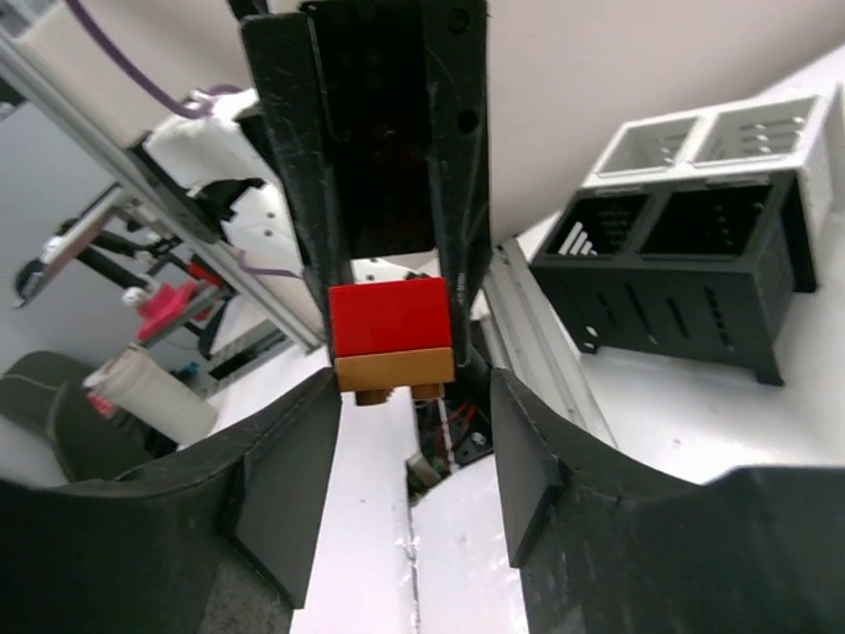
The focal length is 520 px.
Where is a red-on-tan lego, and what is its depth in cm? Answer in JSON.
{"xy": [391, 333], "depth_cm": 14.3}
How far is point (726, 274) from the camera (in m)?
0.348
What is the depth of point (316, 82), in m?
0.176
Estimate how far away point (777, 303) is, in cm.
39.1
